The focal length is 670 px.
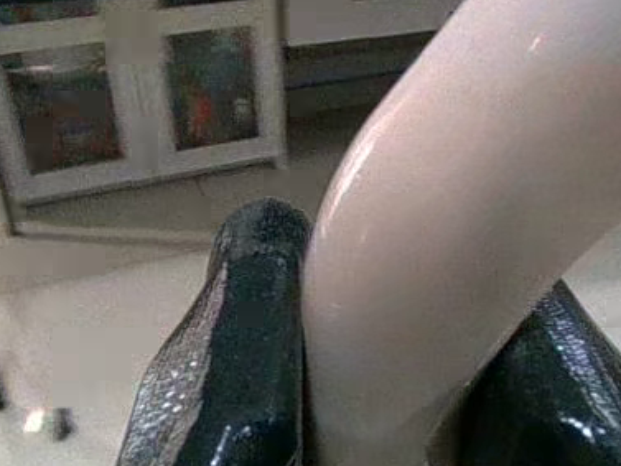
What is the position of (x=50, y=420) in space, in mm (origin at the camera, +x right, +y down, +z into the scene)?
(-378, 271, 990)

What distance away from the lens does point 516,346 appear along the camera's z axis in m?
0.062

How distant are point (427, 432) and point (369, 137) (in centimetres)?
3.1

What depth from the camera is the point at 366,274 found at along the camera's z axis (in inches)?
2.40

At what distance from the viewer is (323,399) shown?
67 mm

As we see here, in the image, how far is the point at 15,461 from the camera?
0.941 m

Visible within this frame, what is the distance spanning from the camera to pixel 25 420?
99.0 centimetres

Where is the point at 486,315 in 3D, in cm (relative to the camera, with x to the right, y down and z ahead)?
(1.6, 0.7, 6.2)

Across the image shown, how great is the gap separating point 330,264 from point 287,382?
0.041 feet

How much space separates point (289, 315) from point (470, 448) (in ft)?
0.076

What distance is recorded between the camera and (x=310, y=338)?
65mm

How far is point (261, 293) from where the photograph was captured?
0.213 feet

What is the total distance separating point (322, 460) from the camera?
0.236ft

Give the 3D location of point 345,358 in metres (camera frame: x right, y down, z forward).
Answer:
(0.003, 0.012, 0.065)

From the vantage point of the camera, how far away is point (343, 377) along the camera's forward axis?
66mm
